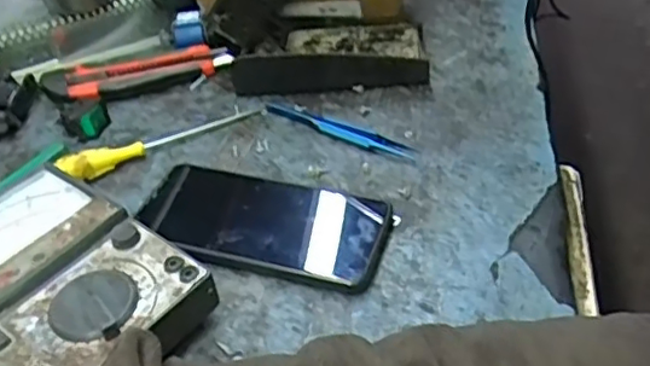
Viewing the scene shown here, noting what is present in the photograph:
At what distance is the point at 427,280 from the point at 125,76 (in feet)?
1.081

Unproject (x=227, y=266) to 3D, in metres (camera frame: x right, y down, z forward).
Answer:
(-0.060, 0.052, 0.436)

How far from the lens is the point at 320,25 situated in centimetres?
62.0

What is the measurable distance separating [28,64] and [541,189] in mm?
452

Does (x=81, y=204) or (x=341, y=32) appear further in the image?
(x=341, y=32)

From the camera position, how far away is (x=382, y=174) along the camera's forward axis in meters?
0.498

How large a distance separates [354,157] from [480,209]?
0.103 meters

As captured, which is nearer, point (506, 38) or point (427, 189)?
point (427, 189)

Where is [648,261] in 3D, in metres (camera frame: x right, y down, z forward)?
(0.617, 0.150, 1.345)

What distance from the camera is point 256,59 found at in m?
0.573

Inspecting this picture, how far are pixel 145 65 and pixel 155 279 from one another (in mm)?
279

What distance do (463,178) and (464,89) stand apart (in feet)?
0.367

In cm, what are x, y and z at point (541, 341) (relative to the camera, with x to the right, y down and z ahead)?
(8.6, 6.3, 27.9)

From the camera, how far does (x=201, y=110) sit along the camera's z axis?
1.905 feet

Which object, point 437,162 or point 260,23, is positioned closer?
point 437,162

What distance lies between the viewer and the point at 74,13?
0.625 meters

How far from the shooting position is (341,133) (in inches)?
20.95

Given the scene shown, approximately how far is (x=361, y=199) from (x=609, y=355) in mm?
224

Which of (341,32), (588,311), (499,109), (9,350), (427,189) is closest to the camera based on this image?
(9,350)

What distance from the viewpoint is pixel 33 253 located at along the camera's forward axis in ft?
1.314

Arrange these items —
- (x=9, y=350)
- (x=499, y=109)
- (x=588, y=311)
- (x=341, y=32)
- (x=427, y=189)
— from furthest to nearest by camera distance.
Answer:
(x=341, y=32)
(x=499, y=109)
(x=427, y=189)
(x=588, y=311)
(x=9, y=350)

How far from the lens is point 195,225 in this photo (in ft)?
1.499

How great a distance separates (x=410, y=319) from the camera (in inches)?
15.86
